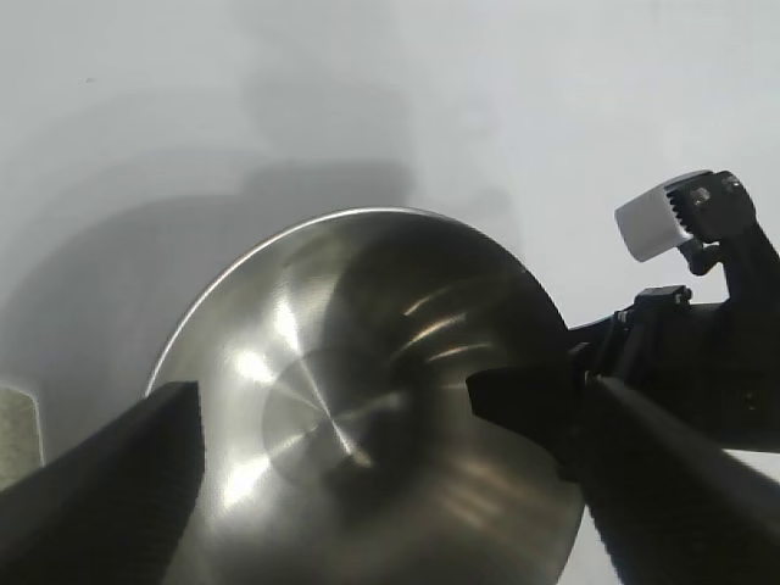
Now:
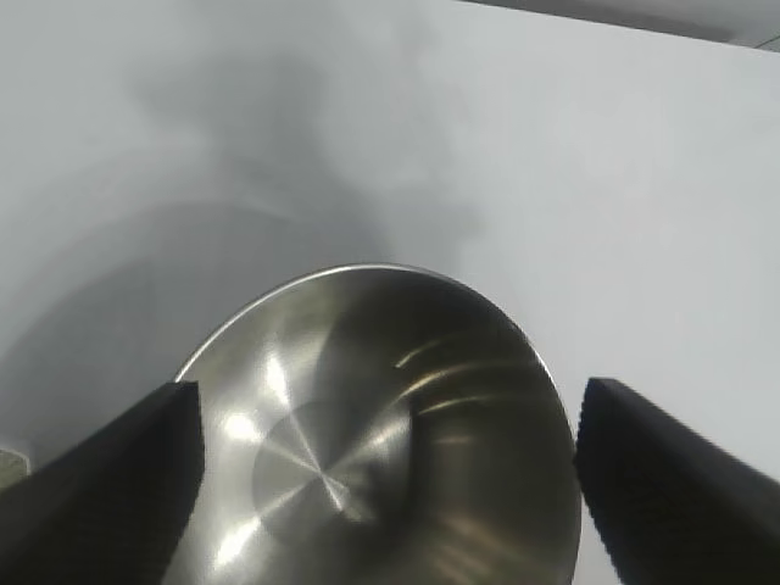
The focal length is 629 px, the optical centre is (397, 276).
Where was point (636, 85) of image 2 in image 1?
[661, 26]
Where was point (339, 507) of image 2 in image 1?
[348, 451]
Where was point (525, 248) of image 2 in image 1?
[541, 195]
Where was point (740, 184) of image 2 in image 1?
[765, 133]
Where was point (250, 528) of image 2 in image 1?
[260, 468]
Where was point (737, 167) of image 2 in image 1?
[763, 115]
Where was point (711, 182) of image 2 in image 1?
[735, 130]
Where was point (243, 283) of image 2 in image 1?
[251, 227]
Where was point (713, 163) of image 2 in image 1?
[738, 110]
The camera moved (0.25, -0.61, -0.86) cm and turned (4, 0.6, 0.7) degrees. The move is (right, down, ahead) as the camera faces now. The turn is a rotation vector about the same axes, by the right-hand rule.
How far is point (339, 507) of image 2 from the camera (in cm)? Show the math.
Same point in image 1: (348, 451)
Lens distortion: small
Corrected for the turn = (348, 451) rotated by (-4, -0.6, -0.7) degrees = (343, 500)
Disparity in y = 500 - 507 = -7 px, too small to triangulate
Depth ≈ 32.8 cm
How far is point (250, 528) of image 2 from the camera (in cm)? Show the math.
Same point in image 1: (260, 468)
Lens distortion: small
Corrected for the turn = (260, 468) rotated by (-4, -0.6, -0.7) degrees = (252, 519)
Disparity in y = 519 - 528 = -9 px, too small to triangulate
Depth ≈ 30.8 cm
